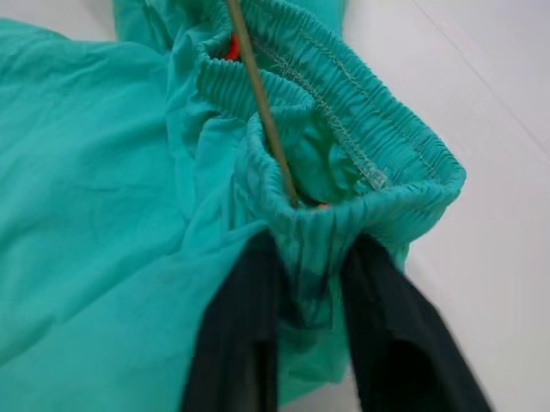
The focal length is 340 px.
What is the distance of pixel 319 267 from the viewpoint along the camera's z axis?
0.253 ft

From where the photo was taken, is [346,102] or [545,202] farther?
[545,202]

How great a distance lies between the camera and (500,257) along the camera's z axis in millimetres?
240

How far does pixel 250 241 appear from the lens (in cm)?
7.8

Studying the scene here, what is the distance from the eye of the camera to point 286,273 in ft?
0.26

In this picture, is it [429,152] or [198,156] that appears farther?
[198,156]

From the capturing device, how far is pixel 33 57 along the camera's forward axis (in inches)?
7.52

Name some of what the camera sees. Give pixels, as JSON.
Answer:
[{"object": "wire", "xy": [259, 103]}]

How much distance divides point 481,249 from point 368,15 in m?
0.21

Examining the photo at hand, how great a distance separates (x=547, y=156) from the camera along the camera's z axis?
0.917 feet

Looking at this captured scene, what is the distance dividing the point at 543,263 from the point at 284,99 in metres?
0.25

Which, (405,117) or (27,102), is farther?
(27,102)

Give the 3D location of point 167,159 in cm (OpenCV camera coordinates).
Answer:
(-5.0, -2.3, 16.5)

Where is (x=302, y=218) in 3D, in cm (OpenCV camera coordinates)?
(0.7, 0.3, 6.8)

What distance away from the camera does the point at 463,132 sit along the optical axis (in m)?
0.27

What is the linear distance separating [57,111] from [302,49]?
6.00 inches

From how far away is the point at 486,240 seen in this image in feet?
0.79

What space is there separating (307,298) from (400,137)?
5.8cm
